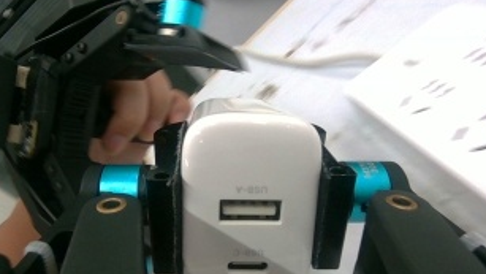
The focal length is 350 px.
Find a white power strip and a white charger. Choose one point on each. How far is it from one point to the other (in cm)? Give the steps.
White power strip: pixel (451, 89), depth ~ 17.7 cm
White charger: pixel (252, 152), depth ~ 8.5 cm
Gap in the image plane ~ 12.1 cm
Depth gap = 17.7 - 8.5 = 9.2 cm
Straight-line distance = sqrt(gap in the image plane**2 + depth gap**2) = sqrt(12.1**2 + 9.2**2) = 15.2 cm
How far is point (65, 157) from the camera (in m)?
0.160
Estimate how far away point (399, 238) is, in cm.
6.4
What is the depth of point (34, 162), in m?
0.167
